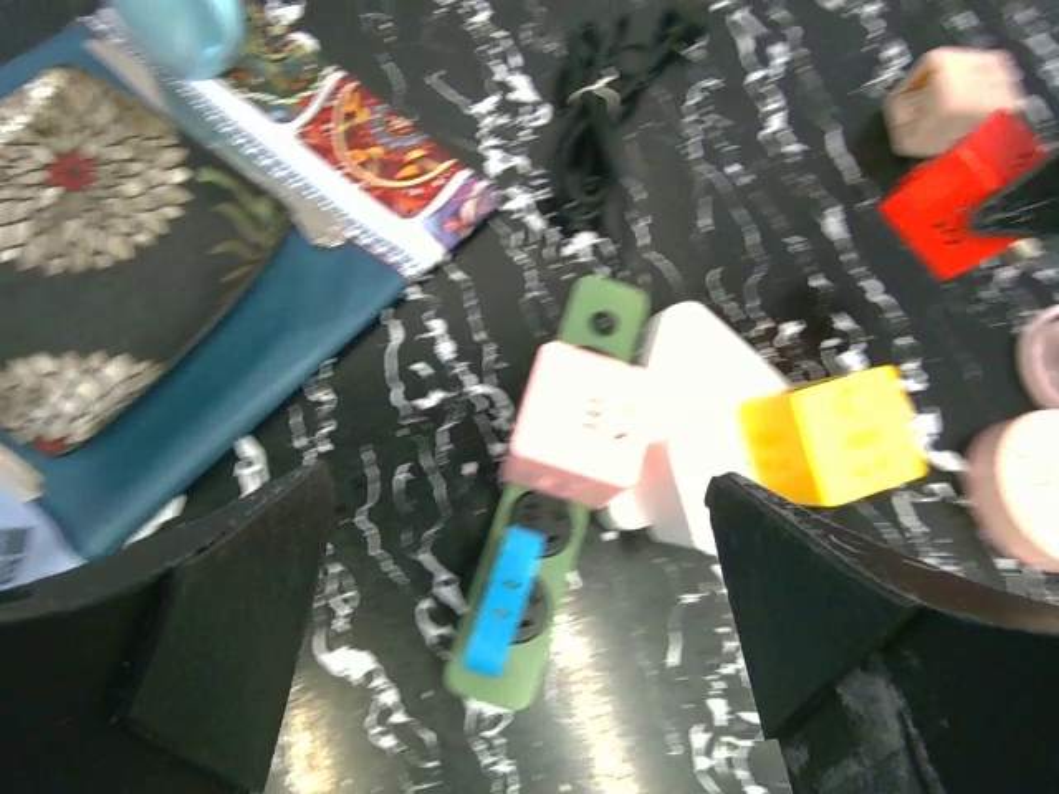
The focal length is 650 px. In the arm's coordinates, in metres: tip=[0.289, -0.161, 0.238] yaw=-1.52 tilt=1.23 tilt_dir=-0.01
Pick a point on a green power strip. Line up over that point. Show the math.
Green power strip: pixel (599, 318)
Spot straight below the gripper: (463, 578)
Offset right in the picture ≈ 0.072 m
Offset up in the picture ≈ 0.150 m
Picture right, in the arm's axes = (cos(yaw), sin(yaw)) = (cos(-1.52), sin(-1.52)) = (0.051, -0.999)
Picture up, in the arm's axes = (-sin(yaw), cos(yaw)) = (0.999, 0.051)
Move = offset right × picture right + offset up × picture up = 0.072 × (0.051, -0.999) + 0.150 × (0.999, 0.051) = (0.154, -0.064) m
Goal = tip + move = (0.289, -0.161) + (0.154, -0.064) = (0.443, -0.225) m
Distance to move = √(0.154² + (-0.064)²) = 0.167 m
Lined up before the move (within 0.02 m)? 0.167 ≥ 0.02, so no
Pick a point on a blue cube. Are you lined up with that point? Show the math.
Blue cube: pixel (497, 593)
Spot straight below the gripper: (463, 578)
Offset right in the picture ≈ 0.008 m
Offset up in the picture ≈ -0.013 m
Picture right, in the arm's axes = (cos(yaw), sin(yaw)) = (cos(-1.52), sin(-1.52)) = (0.051, -0.999)
Picture up, in the arm's axes = (-sin(yaw), cos(yaw)) = (0.999, 0.051)
Move = offset right × picture right + offset up × picture up = 0.008 × (0.051, -0.999) + (-0.013) × (0.999, 0.051) = (-0.013, -0.009) m
Goal = tip + move = (0.289, -0.161) + (-0.013, -0.009) = (0.276, -0.170) m
Distance to move = √((-0.013)² + (-0.009)²) = 0.016 m
Lined up (within 0.02 m)? 0.016 < 0.02, so yes
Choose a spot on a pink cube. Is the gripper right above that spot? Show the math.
Pink cube: pixel (579, 422)
Spot straight below the gripper: (463, 578)
Offset right in the picture ≈ 0.044 m
Offset up in the picture ≈ 0.063 m
Picture right, in the arm's axes = (cos(yaw), sin(yaw)) = (cos(-1.52), sin(-1.52)) = (0.051, -0.999)
Picture up, in the arm's axes = (-sin(yaw), cos(yaw)) = (0.999, 0.051)
Move = offset right × picture right + offset up × picture up = 0.044 × (0.051, -0.999) + 0.063 × (0.999, 0.051) = (0.065, -0.041) m
Goal = tip + move = (0.289, -0.161) + (0.065, -0.041) = (0.354, -0.202) m
Distance to move = √(0.065² + (-0.041)²) = 0.077 m
Lined up (within 0.02 m)? 0.077 ≥ 0.02, so no
